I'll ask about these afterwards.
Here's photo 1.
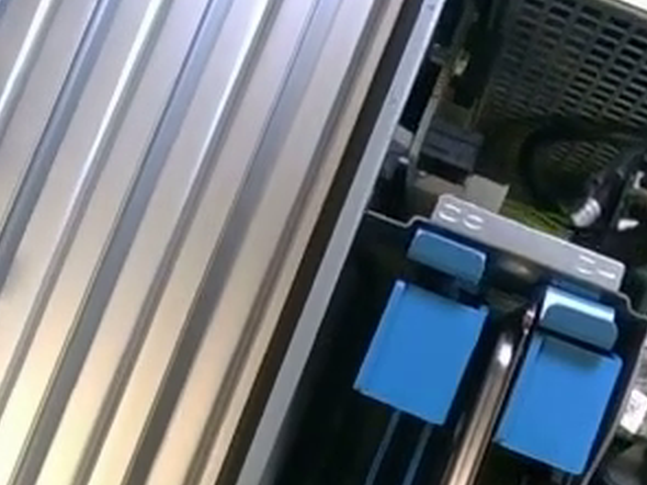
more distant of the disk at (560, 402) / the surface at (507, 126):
the surface at (507, 126)
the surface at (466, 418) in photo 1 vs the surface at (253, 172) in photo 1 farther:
the surface at (253, 172) in photo 1
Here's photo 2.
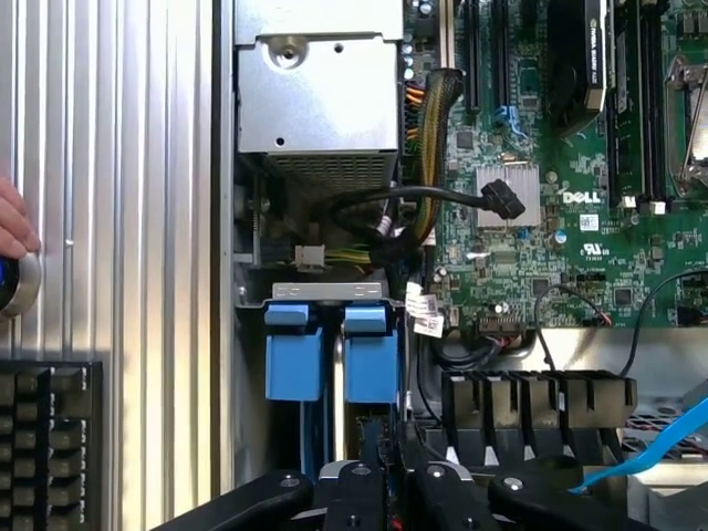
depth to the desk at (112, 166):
14 in
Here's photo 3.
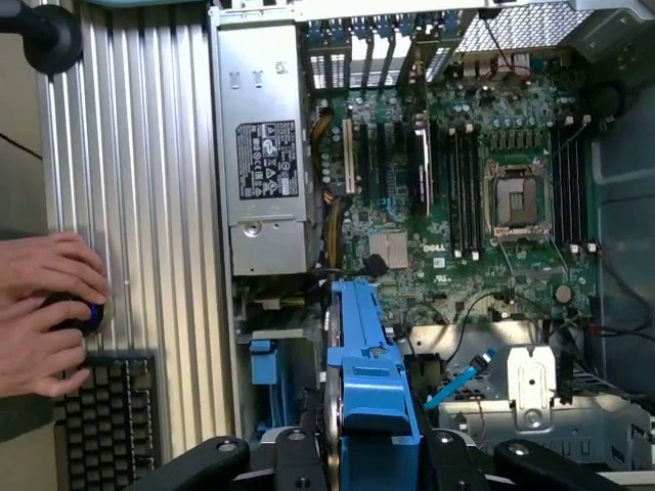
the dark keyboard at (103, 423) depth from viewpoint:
19 in
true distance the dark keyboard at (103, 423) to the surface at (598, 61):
28 in
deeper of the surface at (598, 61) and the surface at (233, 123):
the surface at (598, 61)
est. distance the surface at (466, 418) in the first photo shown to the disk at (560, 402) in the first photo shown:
1 in
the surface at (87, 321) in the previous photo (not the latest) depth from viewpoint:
13 in
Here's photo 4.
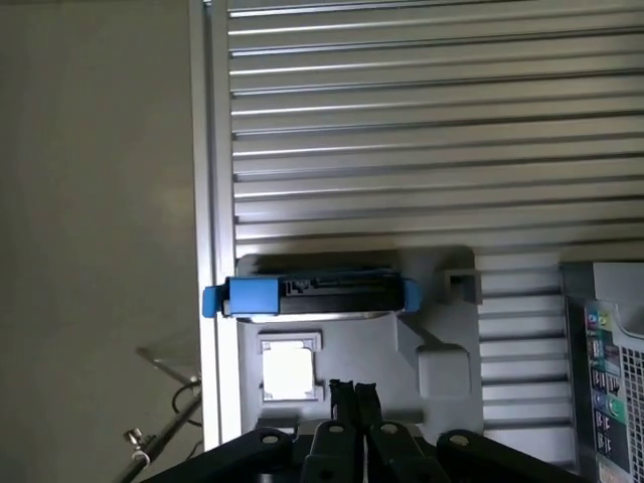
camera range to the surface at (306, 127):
15 in
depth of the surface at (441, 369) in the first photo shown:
7 in
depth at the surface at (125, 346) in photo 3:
21 in
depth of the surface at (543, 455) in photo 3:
4 in
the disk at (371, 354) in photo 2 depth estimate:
7 in
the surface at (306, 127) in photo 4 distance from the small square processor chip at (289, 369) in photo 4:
9 in
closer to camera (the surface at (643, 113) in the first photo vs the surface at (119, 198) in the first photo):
the surface at (643, 113) in the first photo
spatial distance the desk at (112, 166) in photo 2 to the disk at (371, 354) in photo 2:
11 in
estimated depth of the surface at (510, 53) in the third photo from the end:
12 in
